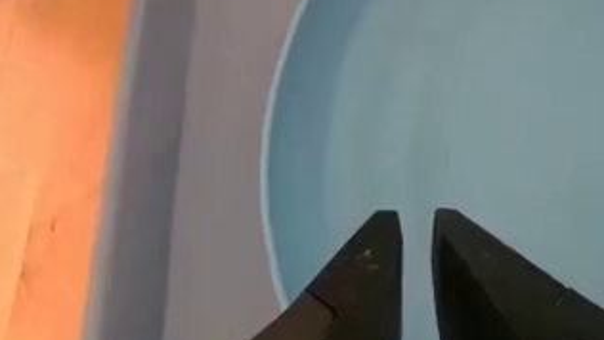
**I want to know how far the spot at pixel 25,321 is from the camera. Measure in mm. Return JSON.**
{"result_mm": 283}

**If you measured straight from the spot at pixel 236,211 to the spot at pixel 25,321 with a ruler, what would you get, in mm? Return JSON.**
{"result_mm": 114}

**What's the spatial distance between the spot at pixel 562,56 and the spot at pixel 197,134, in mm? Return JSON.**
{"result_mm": 147}

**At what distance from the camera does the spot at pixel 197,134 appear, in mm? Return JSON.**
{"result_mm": 263}

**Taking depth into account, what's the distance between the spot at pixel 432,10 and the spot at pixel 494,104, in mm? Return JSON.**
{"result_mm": 42}

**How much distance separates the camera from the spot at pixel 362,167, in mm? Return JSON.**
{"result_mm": 205}

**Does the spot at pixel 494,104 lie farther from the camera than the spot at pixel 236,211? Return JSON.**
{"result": false}

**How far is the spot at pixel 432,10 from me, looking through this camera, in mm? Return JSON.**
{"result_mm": 212}

